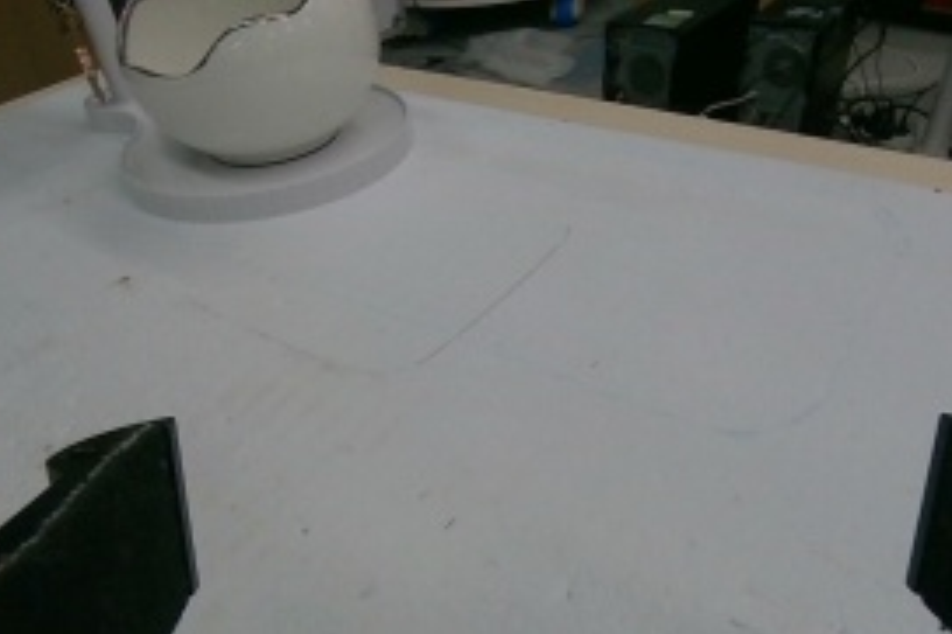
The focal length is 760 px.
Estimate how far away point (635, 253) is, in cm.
33.1
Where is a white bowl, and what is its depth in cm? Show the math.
Pixel: (250, 68)
Endpoints: (127, 80), (369, 80)
Apparent size = 369 - 127 = 242 px
True size ≈ 11.7 cm
Distance from the camera = focal length × true size / apparent size = 760 × 11.7 / 242 = 36.7 cm
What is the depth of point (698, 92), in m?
1.586
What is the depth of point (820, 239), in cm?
32.7
